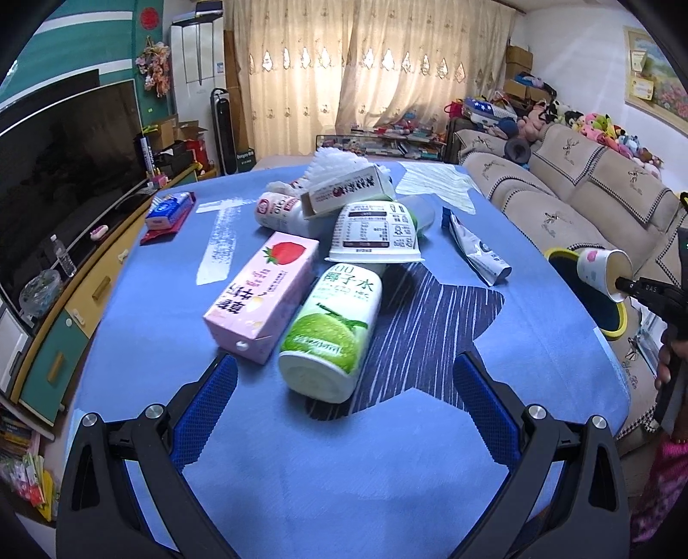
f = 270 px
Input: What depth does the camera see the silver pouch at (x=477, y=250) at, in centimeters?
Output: Roughly 29.4 centimeters.
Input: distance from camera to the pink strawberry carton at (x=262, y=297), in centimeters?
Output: Roughly 20.3 centimeters.
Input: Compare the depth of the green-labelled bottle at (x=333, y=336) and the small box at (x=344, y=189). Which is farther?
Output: The small box.
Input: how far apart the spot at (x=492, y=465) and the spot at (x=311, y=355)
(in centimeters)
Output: Roughly 15.7 centimeters.
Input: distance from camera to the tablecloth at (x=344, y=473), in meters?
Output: Roughly 0.141 meters.
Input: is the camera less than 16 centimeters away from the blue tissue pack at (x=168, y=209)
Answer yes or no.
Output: No.
